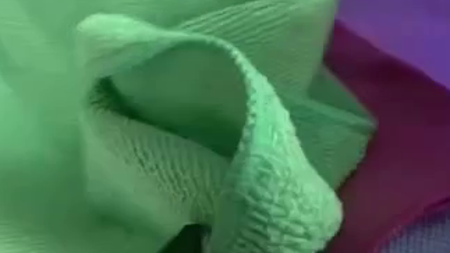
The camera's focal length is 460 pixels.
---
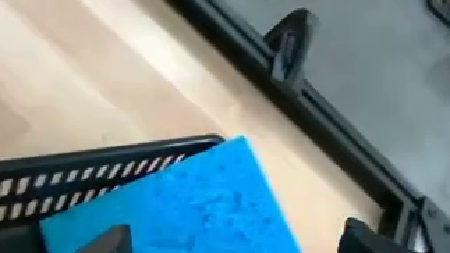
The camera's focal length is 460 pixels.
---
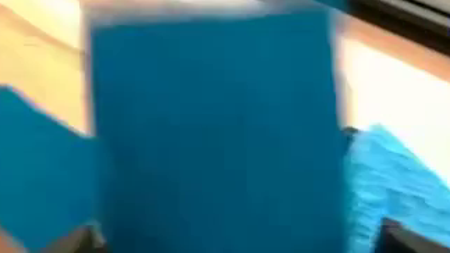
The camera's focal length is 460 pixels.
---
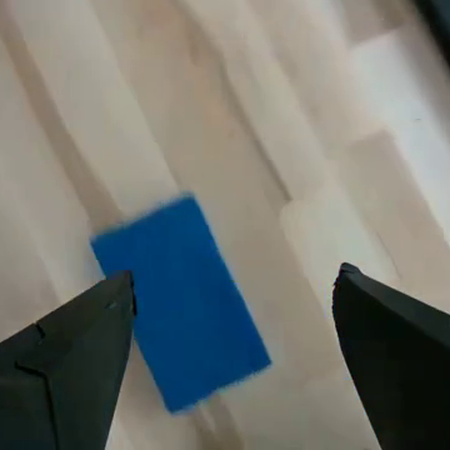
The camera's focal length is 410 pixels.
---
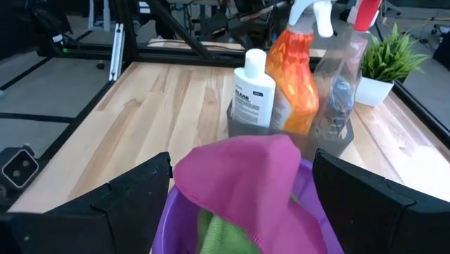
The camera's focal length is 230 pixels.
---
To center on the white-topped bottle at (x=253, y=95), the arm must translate right.
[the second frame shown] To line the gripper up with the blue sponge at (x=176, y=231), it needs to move 0.8 inches to the left.
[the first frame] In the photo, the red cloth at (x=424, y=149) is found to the right of the gripper.
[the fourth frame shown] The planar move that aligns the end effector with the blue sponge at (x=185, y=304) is 0.7 inches to the left and 2.5 inches down.
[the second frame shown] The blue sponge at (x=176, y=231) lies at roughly 8.1 inches from the camera.
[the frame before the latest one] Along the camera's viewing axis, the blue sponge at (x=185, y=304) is 8.7 inches out.
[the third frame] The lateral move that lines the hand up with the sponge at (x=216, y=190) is 0.3 inches to the left.
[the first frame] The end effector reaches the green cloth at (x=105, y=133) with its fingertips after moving 1.5 inches to the left, 0.8 inches up and 1.3 inches forward.
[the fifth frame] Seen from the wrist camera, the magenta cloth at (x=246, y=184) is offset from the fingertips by 0.3 inches to the right.
